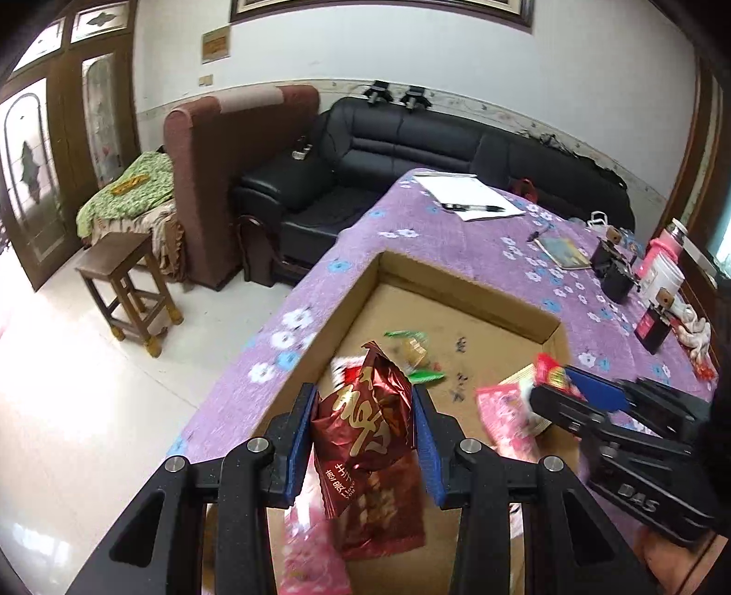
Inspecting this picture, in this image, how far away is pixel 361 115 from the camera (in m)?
1.265

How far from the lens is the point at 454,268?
0.329 m

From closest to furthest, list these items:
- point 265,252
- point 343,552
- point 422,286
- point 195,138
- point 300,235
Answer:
point 343,552
point 422,286
point 195,138
point 300,235
point 265,252

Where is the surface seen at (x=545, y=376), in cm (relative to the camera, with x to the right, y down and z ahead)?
(10.9, 4.5, 14.2)

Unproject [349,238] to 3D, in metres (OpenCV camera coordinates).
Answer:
(-0.021, -0.075, 0.353)

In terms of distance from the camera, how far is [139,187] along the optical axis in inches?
53.20

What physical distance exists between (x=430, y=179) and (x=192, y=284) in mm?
1336

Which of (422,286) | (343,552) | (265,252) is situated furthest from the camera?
(265,252)

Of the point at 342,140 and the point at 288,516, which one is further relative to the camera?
the point at 342,140

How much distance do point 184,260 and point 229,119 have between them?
2.315ft

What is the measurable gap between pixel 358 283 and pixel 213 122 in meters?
1.049

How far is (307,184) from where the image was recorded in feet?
3.933

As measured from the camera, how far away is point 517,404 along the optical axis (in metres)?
0.186

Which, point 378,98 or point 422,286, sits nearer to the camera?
point 422,286

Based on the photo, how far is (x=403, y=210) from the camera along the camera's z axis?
1.415ft

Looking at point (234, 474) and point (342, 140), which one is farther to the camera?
point (342, 140)

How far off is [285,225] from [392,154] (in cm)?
65.3

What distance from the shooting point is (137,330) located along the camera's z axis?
2.880 feet

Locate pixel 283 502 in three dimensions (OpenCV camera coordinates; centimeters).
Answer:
(-2.2, 5.4, 5.9)

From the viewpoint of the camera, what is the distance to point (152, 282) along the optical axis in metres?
1.253

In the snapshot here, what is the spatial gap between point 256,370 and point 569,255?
519 mm

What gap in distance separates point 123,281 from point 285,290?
0.867 metres

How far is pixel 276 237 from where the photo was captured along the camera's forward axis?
1.185 meters
